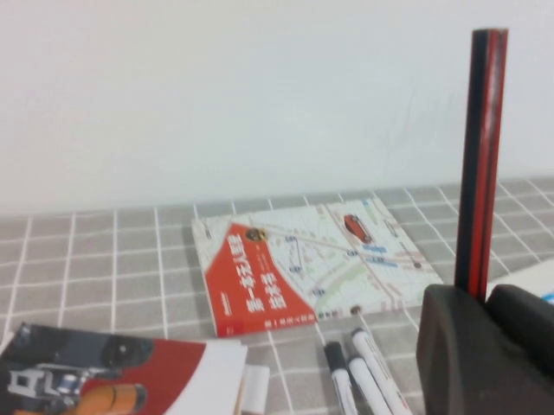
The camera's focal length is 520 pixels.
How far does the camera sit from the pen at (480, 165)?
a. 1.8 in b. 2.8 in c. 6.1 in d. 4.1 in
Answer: d
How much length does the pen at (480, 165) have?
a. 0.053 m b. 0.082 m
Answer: a
